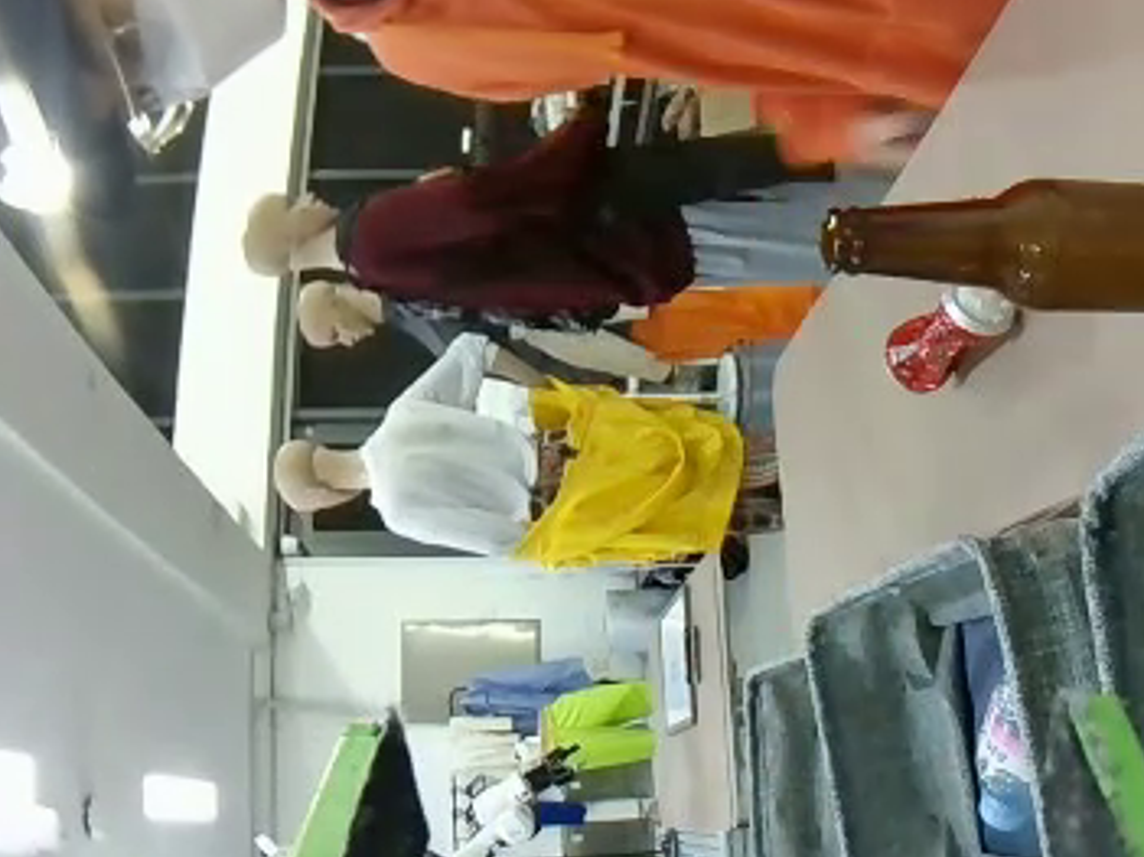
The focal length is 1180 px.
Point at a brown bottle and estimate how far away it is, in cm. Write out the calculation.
Pixel: (1047, 242)
Edge pixels: (1047, 308), (1051, 181)
Size in pixels = sqrt((1051 - 1047)^2 + (308 - 181)^2) = 127 px
Actual size: about 5.0 cm
Depth = focal length * actual size / size in pixels = 1180 * 5.0 / 127 = 46.5 cm
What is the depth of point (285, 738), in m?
5.048
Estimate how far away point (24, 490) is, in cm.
308.8
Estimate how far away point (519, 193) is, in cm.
209.1
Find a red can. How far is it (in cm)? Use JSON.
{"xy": [927, 350], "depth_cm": 76.8}
